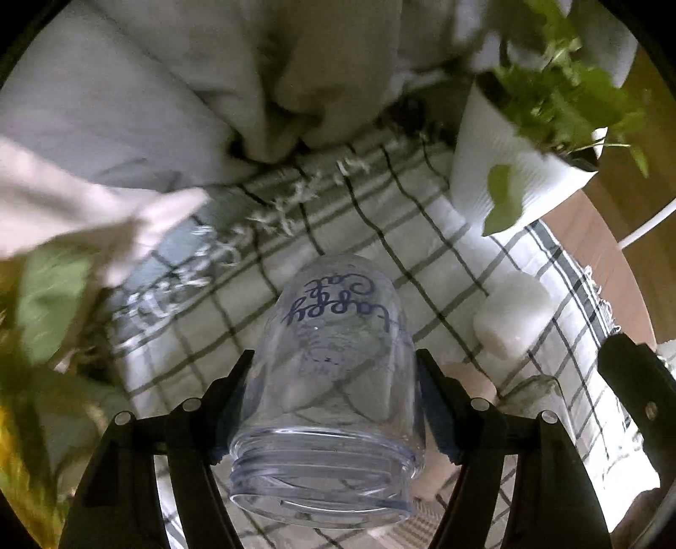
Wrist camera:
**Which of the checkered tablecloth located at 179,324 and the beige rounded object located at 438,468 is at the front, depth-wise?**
The beige rounded object is closer.

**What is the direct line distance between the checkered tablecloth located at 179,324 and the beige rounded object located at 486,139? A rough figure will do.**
I get 0.35 m.

